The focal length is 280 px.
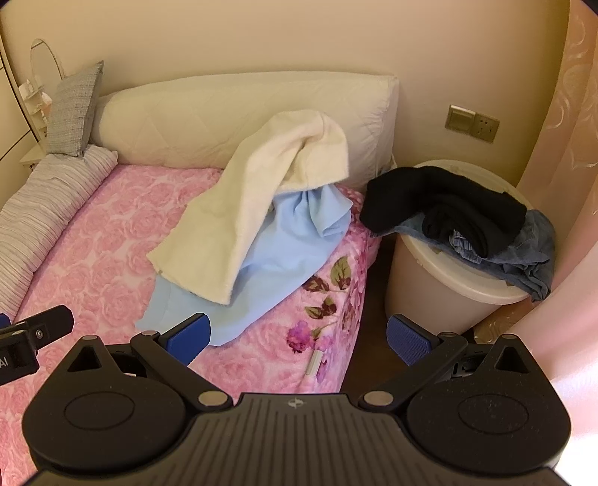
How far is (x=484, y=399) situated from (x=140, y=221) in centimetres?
81.9

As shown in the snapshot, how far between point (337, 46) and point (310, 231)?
20.63 inches

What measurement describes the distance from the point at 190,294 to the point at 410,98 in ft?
2.457

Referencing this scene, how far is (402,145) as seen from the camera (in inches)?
30.40

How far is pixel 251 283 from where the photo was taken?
0.524 metres

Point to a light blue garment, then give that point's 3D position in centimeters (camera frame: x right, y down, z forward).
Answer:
[284, 254], at (-2.7, 0.3, 52.9)

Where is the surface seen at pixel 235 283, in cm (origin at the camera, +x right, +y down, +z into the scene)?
(-12.3, 6.0, 53.0)

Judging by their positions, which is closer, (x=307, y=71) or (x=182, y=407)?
(x=182, y=407)

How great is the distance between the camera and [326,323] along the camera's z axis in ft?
1.604

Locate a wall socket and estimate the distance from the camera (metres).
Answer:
(472, 123), 0.626 metres

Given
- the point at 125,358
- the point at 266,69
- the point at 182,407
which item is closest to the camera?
the point at 182,407

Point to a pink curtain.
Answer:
[560,149]

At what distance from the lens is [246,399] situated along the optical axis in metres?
0.057

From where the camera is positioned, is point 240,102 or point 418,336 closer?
point 418,336

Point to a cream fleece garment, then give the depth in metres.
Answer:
(254, 209), 0.499 metres

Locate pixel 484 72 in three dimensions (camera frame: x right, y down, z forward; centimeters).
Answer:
(49.9, -48.2, 49.7)

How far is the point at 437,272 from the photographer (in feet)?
1.691

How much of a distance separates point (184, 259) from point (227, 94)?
0.456 m

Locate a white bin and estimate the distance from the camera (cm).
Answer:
(441, 299), 56.5 cm

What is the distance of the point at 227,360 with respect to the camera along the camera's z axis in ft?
1.452

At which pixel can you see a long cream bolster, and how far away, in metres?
(231, 116), 0.662 metres

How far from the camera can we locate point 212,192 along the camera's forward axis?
663mm

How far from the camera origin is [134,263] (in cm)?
60.8
